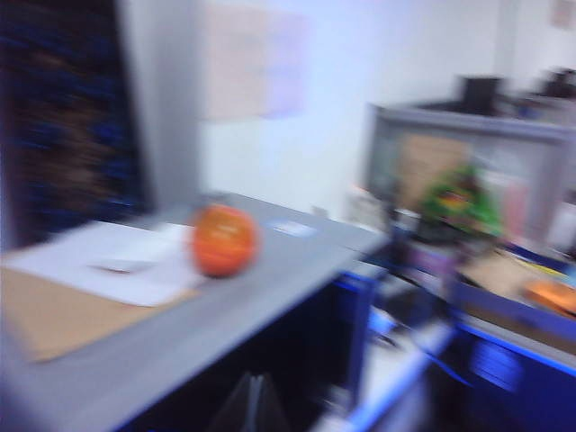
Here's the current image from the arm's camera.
Can you tell how far point (140, 243) is from the camera (meters)?
=> 0.515 m
Point (418, 370) is how far from the camera (meters)?
=> 0.750 m
Need depth of point (271, 284) from the camera. (in meters)
=> 0.438 m
